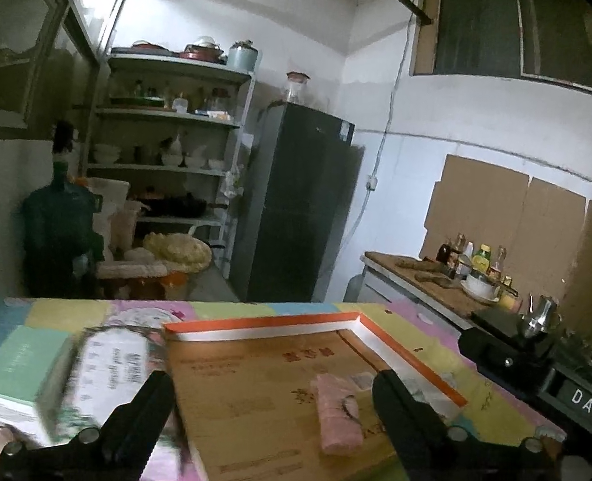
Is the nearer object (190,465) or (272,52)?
(190,465)

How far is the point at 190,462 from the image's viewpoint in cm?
16.5

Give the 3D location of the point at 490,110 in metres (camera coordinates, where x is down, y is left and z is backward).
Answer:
(-0.792, -1.096, -1.295)

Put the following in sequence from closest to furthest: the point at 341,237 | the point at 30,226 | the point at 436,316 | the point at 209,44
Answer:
the point at 30,226
the point at 436,316
the point at 209,44
the point at 341,237

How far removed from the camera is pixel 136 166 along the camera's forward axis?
62.79 inches

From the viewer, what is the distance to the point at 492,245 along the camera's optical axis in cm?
126.4

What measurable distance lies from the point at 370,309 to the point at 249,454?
1.352ft

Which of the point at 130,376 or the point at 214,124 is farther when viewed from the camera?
the point at 214,124

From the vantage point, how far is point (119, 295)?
843 mm

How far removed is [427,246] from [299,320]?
146.4 centimetres

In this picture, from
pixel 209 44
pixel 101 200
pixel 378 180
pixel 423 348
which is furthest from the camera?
pixel 378 180

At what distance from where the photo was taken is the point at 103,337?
206mm

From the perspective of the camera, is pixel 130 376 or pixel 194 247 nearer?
pixel 130 376

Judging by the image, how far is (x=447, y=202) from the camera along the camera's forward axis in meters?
1.527

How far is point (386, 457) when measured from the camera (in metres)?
0.178

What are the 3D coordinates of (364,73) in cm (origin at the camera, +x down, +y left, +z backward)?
(-145.5, -59.8, -219.6)

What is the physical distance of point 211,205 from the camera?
2.004m

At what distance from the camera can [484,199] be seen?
1321 mm

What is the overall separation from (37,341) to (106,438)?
18.8 cm

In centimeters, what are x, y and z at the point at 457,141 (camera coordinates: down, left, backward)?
(-62.2, -94.6, -149.2)

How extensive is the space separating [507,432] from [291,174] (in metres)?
1.835

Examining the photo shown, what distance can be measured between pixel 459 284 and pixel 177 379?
1.278 metres

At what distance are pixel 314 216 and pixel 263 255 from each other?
465 millimetres
